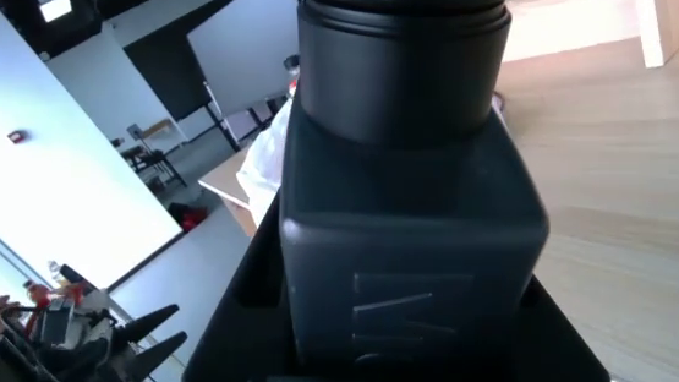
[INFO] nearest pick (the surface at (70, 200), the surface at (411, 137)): the surface at (411, 137)
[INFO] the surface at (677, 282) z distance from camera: 25cm
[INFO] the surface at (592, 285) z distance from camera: 28cm
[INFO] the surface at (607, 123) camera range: 44cm
